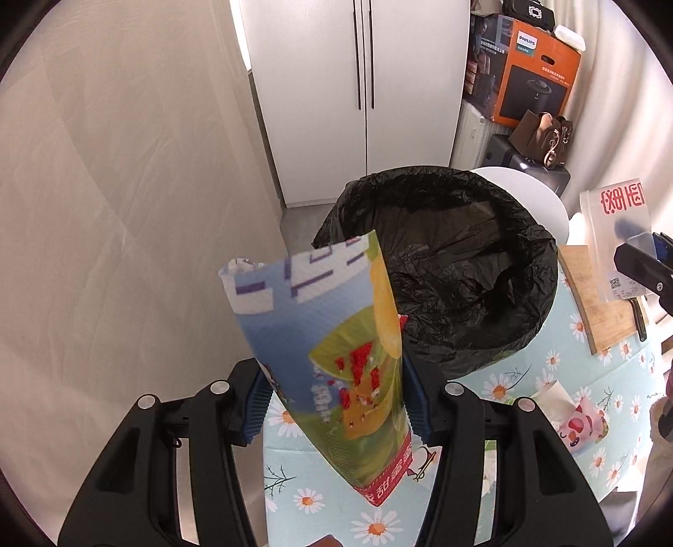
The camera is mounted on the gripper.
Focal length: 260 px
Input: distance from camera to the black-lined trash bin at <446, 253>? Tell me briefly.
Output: 15.1 in.
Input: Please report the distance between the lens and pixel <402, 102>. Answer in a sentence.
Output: That's 40.2 in.
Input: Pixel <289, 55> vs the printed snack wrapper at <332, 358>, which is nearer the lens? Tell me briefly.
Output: Going with the printed snack wrapper at <332, 358>.
